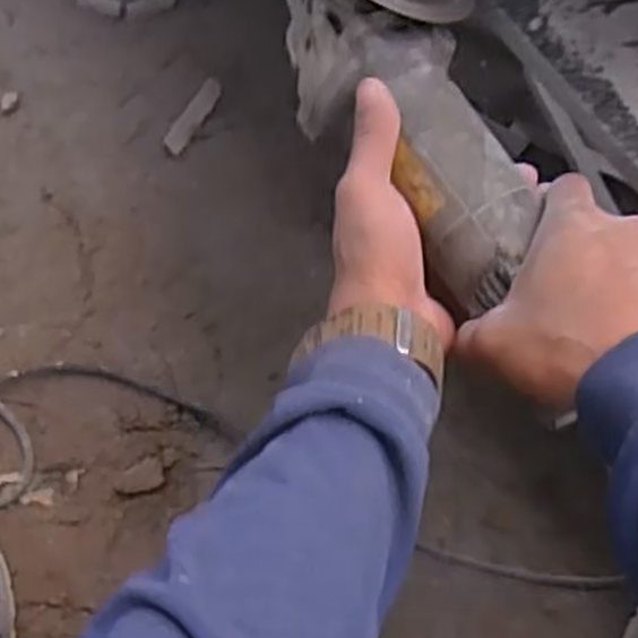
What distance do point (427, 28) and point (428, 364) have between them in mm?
169

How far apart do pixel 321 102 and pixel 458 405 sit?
0.294 m

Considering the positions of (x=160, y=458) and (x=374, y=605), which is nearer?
(x=374, y=605)

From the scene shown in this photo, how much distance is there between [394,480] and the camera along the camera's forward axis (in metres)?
0.359

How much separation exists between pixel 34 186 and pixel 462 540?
0.436 m

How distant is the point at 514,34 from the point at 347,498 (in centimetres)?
26.5

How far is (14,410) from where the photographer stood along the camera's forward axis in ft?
2.239

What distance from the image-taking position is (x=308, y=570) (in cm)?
31.1

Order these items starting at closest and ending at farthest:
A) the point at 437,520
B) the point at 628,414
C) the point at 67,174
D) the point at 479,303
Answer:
1. the point at 628,414
2. the point at 479,303
3. the point at 437,520
4. the point at 67,174

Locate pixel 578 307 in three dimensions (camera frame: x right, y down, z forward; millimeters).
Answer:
(103, -3, 375)

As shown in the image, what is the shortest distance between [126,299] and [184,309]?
47 millimetres

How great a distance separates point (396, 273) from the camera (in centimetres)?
41.8

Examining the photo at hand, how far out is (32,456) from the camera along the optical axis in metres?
0.678

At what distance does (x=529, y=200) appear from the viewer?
432 mm

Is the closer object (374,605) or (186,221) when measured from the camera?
(374,605)

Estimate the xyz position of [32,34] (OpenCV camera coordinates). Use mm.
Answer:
(-241, -234, 782)

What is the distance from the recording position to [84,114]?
0.755 m

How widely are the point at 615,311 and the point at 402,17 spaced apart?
177 millimetres

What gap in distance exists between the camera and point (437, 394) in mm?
399

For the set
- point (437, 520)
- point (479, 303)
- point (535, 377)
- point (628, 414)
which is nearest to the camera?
point (628, 414)

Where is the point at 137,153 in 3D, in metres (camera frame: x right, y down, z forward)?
(-0.147, -0.130, 0.743)

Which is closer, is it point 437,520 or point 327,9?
point 327,9

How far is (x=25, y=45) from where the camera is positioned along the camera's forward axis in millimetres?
778
